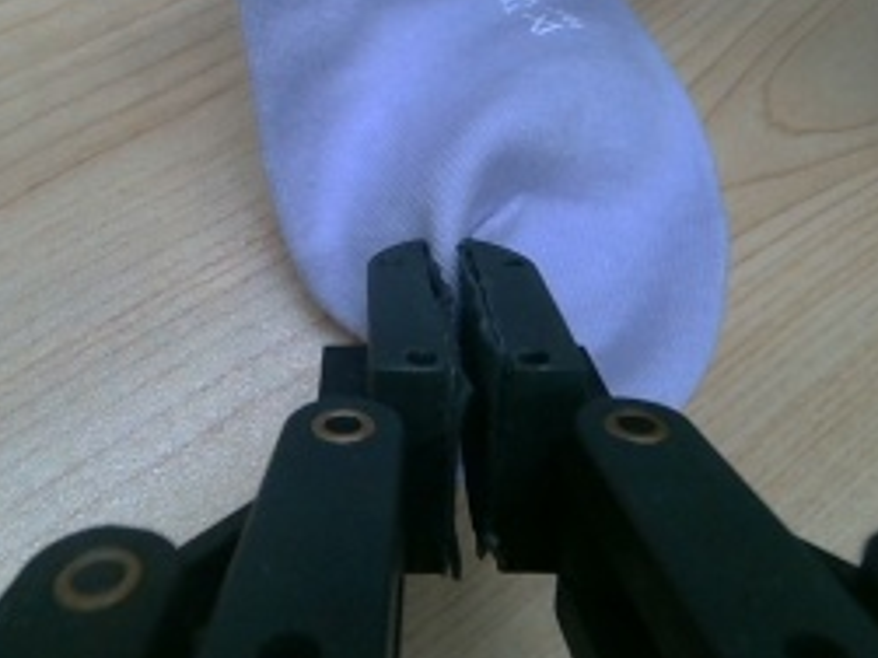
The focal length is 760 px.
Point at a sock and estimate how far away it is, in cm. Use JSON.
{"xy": [473, 103], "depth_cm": 10.5}
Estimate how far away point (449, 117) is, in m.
0.104
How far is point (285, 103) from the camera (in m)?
0.108
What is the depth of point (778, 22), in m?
0.149
